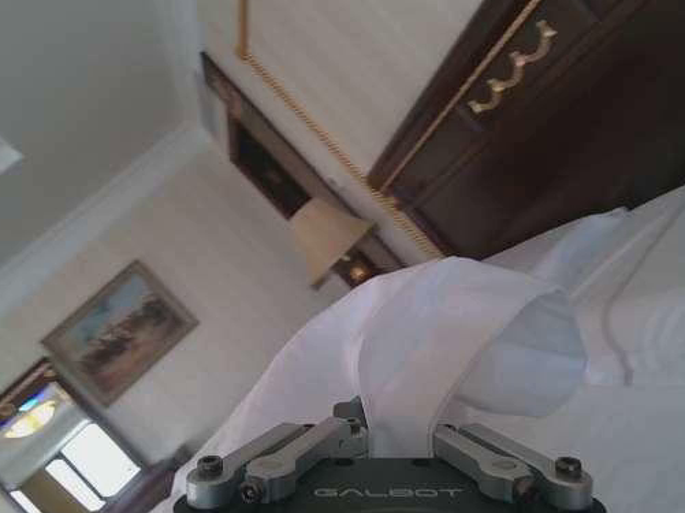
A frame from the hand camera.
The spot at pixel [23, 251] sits 3.31 m from the camera.
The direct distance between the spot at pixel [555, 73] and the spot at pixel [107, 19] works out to 2.02 m.
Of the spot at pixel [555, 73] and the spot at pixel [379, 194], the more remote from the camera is the spot at pixel [379, 194].
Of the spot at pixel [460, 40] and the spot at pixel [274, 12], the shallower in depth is the spot at pixel [460, 40].
